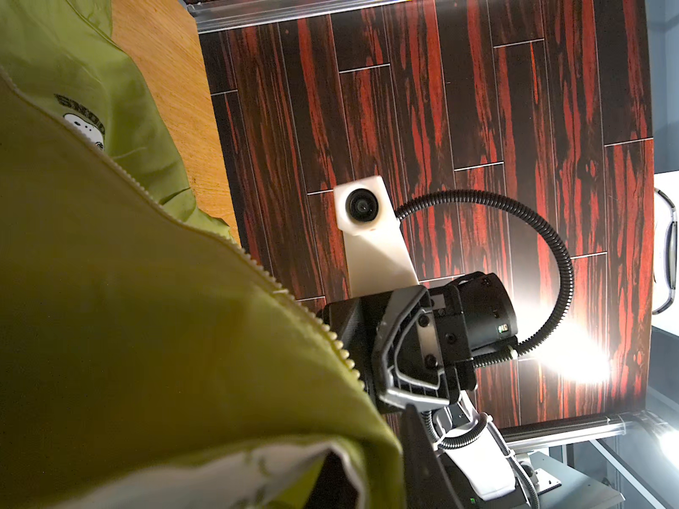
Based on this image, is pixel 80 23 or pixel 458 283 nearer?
pixel 458 283

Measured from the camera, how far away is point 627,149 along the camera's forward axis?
56.1cm

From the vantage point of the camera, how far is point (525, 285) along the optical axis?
2.065 ft

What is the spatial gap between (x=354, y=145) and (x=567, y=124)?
0.47 meters

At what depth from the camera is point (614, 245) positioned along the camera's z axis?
59.1 centimetres

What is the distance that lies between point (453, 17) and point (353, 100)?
10.42 inches

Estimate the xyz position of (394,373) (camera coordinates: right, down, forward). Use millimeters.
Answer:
(28, 55, 137)

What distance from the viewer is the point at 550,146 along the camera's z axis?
58.3cm

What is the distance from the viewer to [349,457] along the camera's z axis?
0.218ft

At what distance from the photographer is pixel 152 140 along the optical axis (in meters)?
0.36

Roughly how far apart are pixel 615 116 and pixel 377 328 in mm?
782

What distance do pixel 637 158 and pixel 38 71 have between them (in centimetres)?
96.4

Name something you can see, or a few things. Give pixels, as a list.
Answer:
- zipper teeth (265, 274)
- fabric (135, 309)

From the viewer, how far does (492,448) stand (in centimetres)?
33.5

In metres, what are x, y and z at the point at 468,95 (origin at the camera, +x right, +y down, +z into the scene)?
(0.285, -0.325, 0.596)

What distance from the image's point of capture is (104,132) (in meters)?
0.32

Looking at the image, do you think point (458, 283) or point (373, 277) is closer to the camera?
point (373, 277)

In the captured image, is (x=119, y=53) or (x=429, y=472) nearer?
(x=429, y=472)
